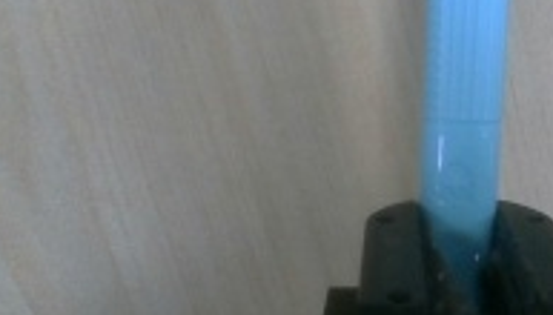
The point at column 457, row 52 closer than the point at column 517, row 81?
Yes.
Guess how far the point at column 391, row 107 is from the lens. Tell me briefly.
Depth: 12.3 centimetres.
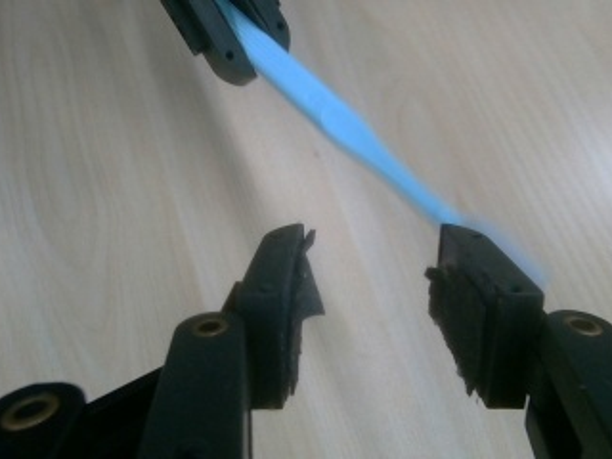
The point at column 565, row 176 closer than the point at column 56, row 249?
No.
Guess how far the point at column 595, row 308 is from the lens. Tell me briefly.
Depth: 22.7 centimetres.
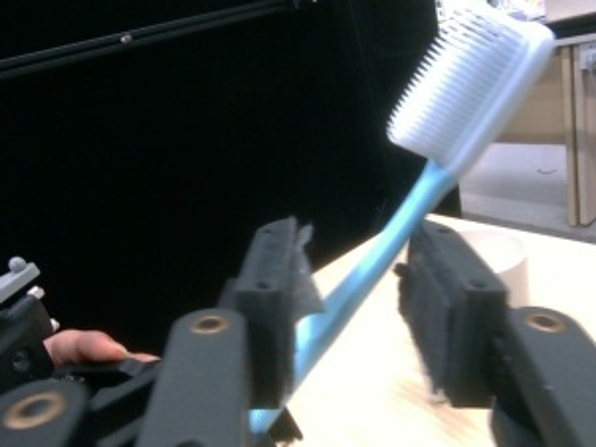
The point at column 248, row 323 closer than the point at column 240, row 177?
Yes.
Guess how far the point at column 163, row 125 is from the lens. Tell me briefly.
Depth: 85.2 centimetres.
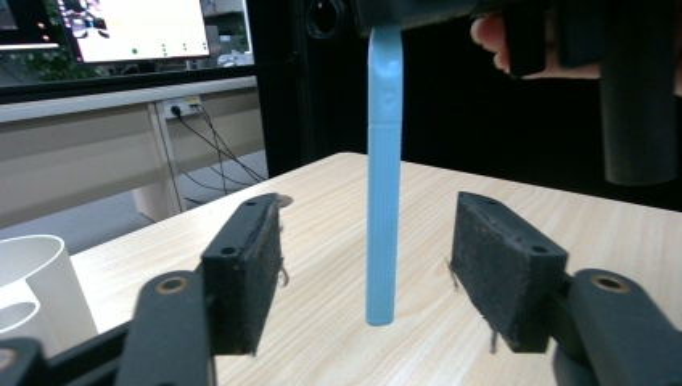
The point at column 240, row 271 closer than the point at column 470, row 209?
Yes.
Guess how far the point at column 433, row 205 is from the lens. Tell me briefly.
Depth: 46.7 centimetres.
